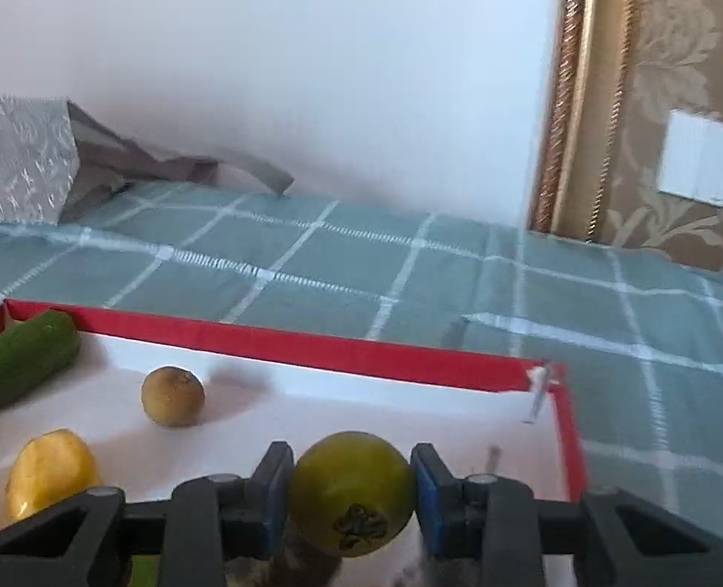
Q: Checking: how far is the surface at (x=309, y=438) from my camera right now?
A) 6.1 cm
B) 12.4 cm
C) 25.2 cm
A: C
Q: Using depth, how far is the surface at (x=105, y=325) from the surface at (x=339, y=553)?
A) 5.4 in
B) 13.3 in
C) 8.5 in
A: C
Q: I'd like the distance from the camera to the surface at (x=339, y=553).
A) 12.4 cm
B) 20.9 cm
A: A
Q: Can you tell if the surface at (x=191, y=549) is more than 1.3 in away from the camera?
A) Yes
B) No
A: A
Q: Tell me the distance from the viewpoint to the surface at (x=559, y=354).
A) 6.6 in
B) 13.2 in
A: B
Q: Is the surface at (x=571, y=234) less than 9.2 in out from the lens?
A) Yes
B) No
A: B
